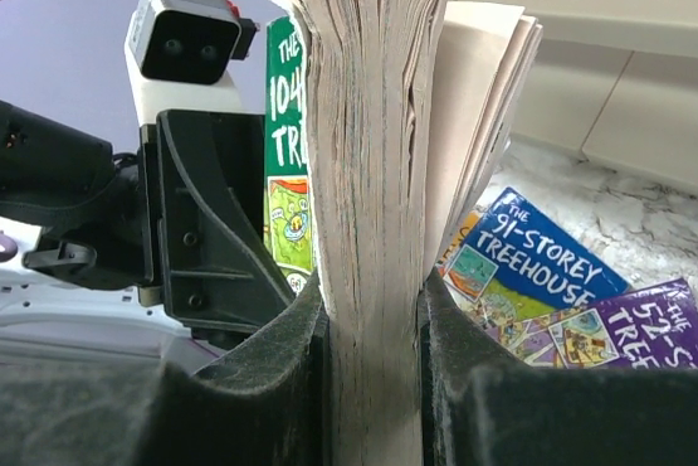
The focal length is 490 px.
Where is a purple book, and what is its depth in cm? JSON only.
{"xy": [644, 328], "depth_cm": 35.2}
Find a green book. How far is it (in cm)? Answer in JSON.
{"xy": [289, 217], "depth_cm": 20.0}
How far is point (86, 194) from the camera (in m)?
0.276
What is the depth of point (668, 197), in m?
0.405
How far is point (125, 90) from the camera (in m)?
0.676
